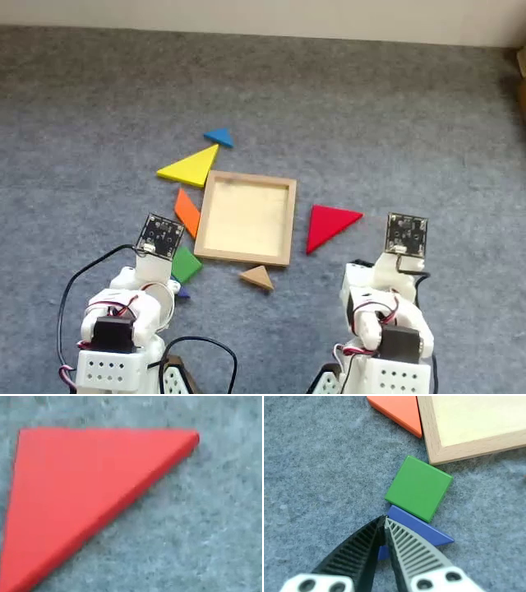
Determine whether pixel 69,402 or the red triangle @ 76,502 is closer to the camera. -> The red triangle @ 76,502
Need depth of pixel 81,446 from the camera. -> 17.9 centimeters
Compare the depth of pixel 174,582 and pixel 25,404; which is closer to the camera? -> Pixel 174,582
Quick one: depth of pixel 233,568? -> 16.2 centimeters
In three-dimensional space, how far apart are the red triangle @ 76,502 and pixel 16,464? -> 2.8 centimeters
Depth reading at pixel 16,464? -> 18.1 centimeters
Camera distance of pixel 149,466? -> 17.1 centimeters
